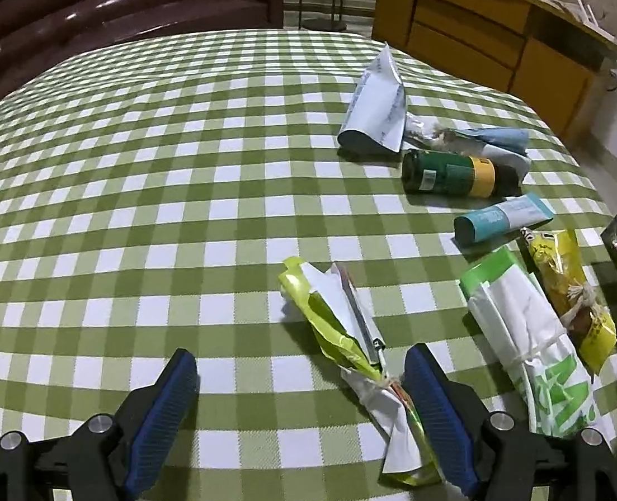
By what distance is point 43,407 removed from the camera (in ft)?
0.318

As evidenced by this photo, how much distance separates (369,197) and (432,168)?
3.6 cm

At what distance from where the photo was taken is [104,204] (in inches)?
6.49

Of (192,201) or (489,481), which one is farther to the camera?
(192,201)

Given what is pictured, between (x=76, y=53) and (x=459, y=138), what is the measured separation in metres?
1.662

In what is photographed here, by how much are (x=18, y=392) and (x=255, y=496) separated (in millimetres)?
110

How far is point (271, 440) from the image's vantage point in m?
0.102

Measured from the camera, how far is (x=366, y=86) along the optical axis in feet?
0.669

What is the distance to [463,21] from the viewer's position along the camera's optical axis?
1.259m

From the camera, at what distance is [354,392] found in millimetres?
113

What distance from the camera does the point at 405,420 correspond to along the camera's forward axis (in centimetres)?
10.0

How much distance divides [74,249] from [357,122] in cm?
16.8

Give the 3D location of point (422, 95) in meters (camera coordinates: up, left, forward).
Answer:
(0.125, -0.092, 0.247)

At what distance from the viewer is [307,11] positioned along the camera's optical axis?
1.795 metres

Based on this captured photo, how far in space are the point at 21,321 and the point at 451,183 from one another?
0.226 m

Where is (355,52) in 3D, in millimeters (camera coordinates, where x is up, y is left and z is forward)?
(233, -56, 353)

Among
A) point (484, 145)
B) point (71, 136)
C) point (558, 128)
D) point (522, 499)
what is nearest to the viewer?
point (522, 499)

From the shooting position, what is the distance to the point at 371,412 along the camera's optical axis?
4.28 inches

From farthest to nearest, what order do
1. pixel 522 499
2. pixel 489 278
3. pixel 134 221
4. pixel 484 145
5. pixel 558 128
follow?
pixel 558 128 > pixel 484 145 > pixel 134 221 > pixel 489 278 > pixel 522 499

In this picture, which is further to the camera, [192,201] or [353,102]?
[353,102]

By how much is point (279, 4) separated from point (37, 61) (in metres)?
1.272

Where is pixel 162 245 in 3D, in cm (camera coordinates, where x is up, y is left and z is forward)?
(0.3, 6.7, 14.9)
